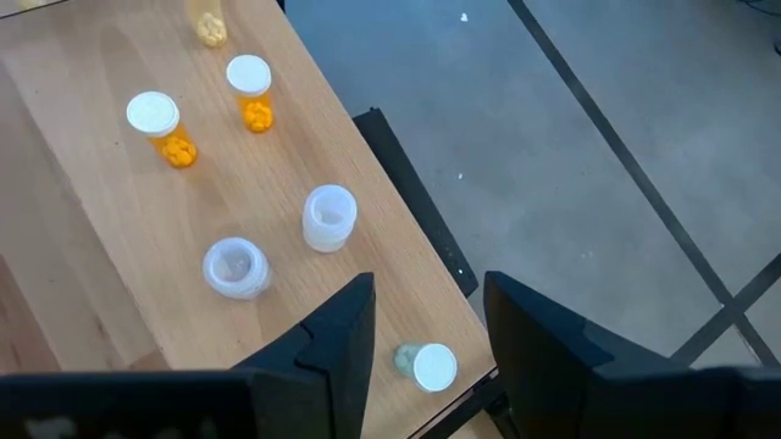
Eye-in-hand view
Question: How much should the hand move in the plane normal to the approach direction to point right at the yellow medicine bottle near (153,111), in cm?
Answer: 15.3 cm left / 3.5 cm up.

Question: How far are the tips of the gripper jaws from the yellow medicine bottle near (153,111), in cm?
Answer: 20.9 cm.

